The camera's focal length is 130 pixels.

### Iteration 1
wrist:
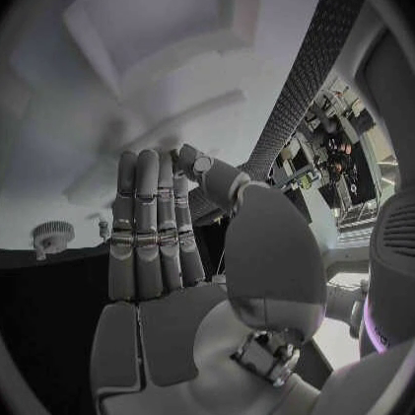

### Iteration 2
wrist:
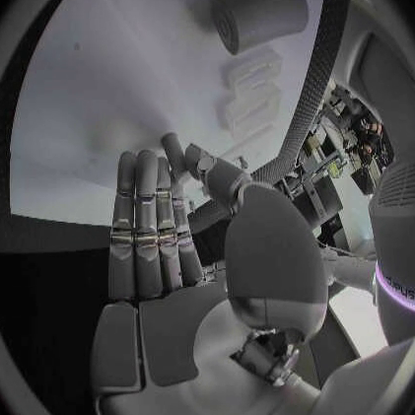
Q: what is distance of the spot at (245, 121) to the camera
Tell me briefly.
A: Around 16.1 centimetres.
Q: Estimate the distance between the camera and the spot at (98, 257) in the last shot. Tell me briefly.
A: Close to 29.3 centimetres.
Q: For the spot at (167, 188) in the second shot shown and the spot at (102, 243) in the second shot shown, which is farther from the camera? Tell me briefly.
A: The spot at (102, 243) in the second shot shown.
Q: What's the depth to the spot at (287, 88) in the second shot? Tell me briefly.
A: Roughly 13.0 centimetres from the viewpoint.
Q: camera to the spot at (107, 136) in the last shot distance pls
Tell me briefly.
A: 8.7 centimetres or so.
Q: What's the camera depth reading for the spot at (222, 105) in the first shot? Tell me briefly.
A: Maybe 9.5 centimetres.
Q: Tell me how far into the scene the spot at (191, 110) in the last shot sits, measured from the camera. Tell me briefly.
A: Close to 11.5 centimetres.
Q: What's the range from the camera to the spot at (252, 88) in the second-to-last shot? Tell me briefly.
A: Roughly 9.1 centimetres from the viewpoint.
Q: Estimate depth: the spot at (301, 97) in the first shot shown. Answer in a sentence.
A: It's roughly 13.2 centimetres from the lens.
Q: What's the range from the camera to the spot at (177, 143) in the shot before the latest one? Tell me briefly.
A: 11.2 centimetres.
